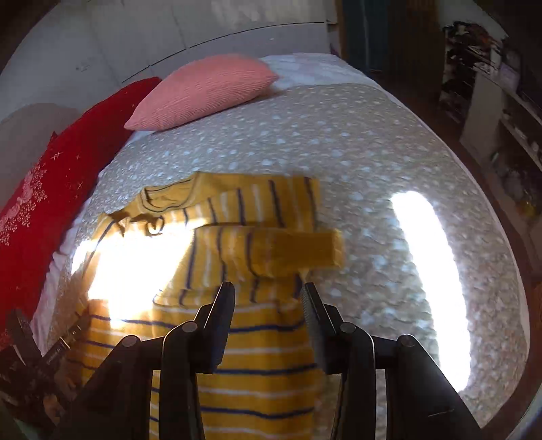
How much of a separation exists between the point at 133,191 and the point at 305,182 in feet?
1.14

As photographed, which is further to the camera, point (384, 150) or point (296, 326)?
point (384, 150)

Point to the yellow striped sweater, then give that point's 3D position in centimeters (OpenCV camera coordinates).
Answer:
(257, 338), at (-0.8, 9.4, 16.8)

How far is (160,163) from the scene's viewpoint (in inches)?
15.31

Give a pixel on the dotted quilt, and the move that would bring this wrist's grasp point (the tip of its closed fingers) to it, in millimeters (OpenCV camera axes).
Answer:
(356,142), offset (147, -187, 170)

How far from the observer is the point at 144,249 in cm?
25.6

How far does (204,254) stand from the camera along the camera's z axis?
0.22 meters

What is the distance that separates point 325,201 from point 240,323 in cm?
17.2

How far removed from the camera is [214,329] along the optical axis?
0.257ft

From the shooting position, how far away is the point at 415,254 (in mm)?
185

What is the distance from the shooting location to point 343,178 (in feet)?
0.86

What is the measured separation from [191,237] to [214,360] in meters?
0.18

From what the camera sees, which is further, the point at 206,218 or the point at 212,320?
the point at 206,218

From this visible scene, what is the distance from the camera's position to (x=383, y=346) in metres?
0.07

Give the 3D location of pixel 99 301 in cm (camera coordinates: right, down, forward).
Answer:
(-25.1, 10.2, 22.5)

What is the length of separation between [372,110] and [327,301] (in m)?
0.41

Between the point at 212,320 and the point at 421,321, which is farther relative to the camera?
the point at 421,321

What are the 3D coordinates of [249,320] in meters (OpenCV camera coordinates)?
(-0.016, 0.080, 0.179)

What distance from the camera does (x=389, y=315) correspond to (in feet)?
0.53
